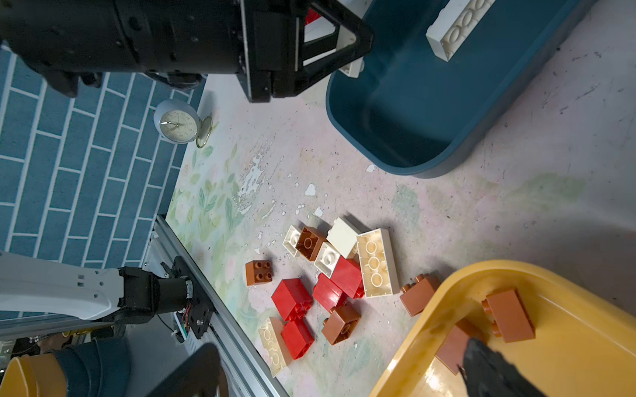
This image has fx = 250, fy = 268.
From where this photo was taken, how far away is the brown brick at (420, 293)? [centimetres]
Roughly 20.9 cm.
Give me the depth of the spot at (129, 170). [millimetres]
Roughly 684 mm.
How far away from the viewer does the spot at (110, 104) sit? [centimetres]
Roughly 62.2 cm.
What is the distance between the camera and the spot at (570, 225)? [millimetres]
Roughly 175 mm.
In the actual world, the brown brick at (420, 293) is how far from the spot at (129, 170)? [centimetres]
Roughly 75.8 cm.
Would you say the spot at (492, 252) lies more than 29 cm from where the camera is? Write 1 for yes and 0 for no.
0
